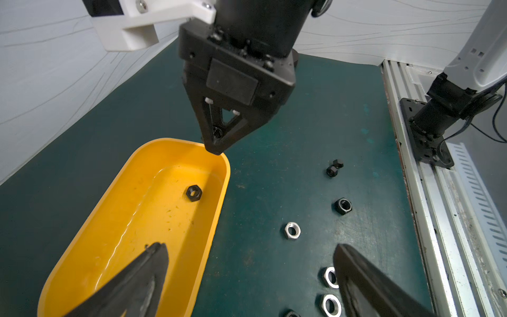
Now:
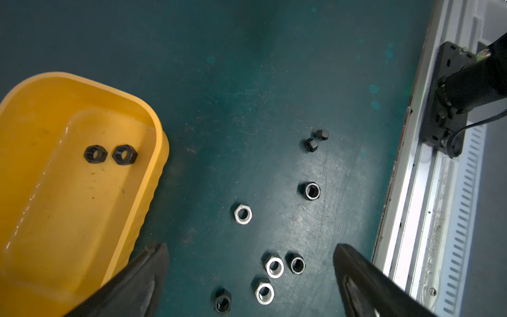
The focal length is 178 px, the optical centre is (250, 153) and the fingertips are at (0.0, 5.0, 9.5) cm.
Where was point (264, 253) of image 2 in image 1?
[319, 268]
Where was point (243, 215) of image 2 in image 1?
[292, 232]
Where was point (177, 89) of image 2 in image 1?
[227, 148]
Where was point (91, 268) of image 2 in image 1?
[167, 293]
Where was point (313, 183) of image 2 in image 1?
[343, 198]
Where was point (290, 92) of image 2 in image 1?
[305, 140]
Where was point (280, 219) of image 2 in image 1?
[324, 234]
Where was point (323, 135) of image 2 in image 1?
[339, 163]
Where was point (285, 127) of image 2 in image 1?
[308, 163]
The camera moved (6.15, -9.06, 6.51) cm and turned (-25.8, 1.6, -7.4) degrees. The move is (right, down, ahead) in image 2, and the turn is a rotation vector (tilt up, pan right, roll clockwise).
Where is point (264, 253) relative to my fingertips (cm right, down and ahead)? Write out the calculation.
Match in image 1: (319, 268)
Lens distortion: small
Without the rotation = (319, 268) rotated by (25.8, -1.6, 7.4) degrees = (295, 181)
Parallax in y = 181 − 253 = -72 px
Pixels from centre = 181 − 153 = 28 px
Depth = (focal length × move down − pixels from centre × move ahead) / parallax = (178 × (-9.06) − 28 × 6.51) / (-72) = (-1612.68 − 182.28) / (-72) = -1794.96 / (-72) = 24.9 cm
Right of the camera ≈ 1.9 cm
Down from the camera ≈ 13.2 cm
Offset = (right, down, depth) − fingertips = (1.9, 13.2, 24.9) − (0.0, 5.0, 9.5) = (1.9, 8.2, 15.4) cm
Would closing now pinch that exact spot? no
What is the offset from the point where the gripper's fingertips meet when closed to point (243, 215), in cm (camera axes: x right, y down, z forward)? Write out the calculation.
Match in image 1: (292, 232)
Lens distortion: small
Without the rotation = (292, 232) rotated by (25.8, -1.6, 7.4) degrees = (279, 151)
Parallax in y = 151 − 215 = -64 px
Pixels from centre = 151 − 153 = -2 px
Depth = (focal length × move down − pixels from centre × move ahead) / parallax = (178 × (-9.06) − (-2) × 6.51) / (-64) = (-1612.68 − (-13.02)) / (-64) = -1599.66 / (-64) = 25.0 cm
Right of the camera ≈ -1.1 cm
Down from the camera ≈ 8.2 cm
Offset = (right, down, depth) − fingertips = (-1.1, 8.2, 25.0) − (0.0, 5.0, 9.5) = (-1.1, 3.2, 15.5) cm
Would closing now pinch that exact spot? no
